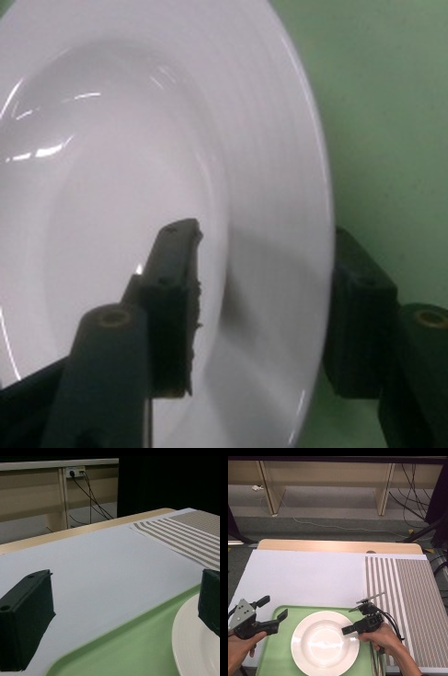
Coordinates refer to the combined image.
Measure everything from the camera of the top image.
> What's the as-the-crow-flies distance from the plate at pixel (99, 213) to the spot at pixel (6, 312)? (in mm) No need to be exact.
69 millimeters
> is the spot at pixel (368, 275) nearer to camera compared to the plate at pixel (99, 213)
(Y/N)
Y
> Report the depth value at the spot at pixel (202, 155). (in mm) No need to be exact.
120 millimeters
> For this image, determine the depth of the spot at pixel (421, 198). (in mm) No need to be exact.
104 millimeters
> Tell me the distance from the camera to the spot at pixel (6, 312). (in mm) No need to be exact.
186 millimeters
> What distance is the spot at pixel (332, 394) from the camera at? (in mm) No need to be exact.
113 millimeters
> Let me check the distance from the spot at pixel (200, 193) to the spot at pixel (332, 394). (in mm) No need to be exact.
69 millimeters
